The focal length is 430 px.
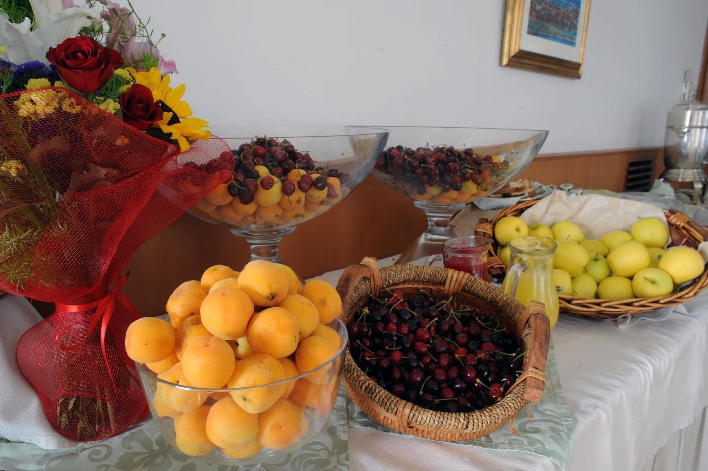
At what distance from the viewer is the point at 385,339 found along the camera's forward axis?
52 cm

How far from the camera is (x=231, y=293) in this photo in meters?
0.33

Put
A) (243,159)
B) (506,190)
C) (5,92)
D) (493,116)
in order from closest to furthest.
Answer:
(5,92) < (243,159) < (506,190) < (493,116)

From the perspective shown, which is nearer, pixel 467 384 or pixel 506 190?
pixel 467 384

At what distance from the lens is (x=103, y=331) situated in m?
0.43

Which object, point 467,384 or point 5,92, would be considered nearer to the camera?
point 5,92

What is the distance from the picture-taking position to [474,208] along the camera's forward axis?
1.09 meters

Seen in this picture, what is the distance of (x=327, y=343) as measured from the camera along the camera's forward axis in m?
0.37

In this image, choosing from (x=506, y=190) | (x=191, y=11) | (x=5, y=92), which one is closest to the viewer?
(x=5, y=92)

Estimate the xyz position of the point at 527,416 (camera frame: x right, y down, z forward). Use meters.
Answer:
(0.20, 0.20, 0.48)

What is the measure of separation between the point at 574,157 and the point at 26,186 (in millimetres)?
1715

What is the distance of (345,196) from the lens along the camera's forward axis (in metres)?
0.72

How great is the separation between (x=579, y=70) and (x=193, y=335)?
5.79 ft

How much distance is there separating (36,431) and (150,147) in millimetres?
302

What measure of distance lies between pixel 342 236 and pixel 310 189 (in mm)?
387

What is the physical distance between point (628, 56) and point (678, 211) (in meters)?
1.30

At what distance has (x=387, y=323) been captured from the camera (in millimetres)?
545

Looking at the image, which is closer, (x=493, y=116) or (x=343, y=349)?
(x=343, y=349)

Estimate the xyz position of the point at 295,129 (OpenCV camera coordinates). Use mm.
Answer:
(-107, -194, 786)

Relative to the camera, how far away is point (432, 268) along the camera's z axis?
2.09ft

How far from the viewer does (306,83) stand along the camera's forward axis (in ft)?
2.95

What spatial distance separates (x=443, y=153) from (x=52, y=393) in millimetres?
699

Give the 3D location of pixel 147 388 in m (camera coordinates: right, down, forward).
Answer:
(-0.17, 0.12, 0.35)
